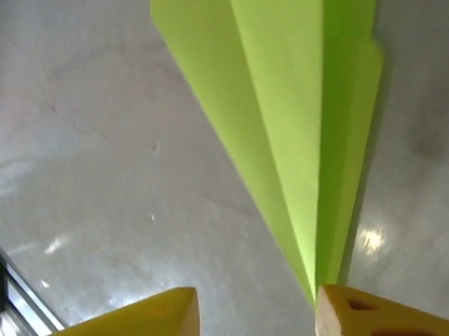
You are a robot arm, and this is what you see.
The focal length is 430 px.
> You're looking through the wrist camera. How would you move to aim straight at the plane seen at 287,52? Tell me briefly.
The move is 0.4 inches right and 1.6 inches up.
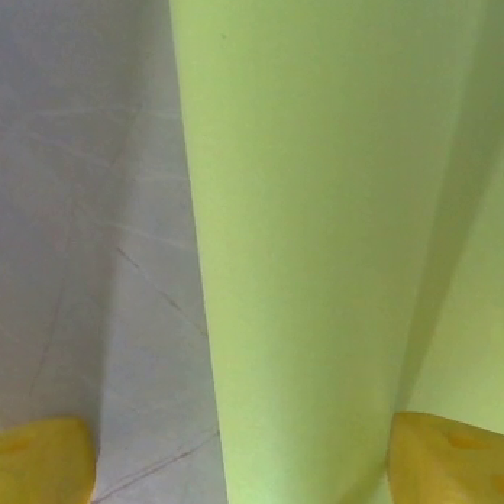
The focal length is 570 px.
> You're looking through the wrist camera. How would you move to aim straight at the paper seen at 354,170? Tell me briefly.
The move is 0.8 inches right and 1.6 inches up.
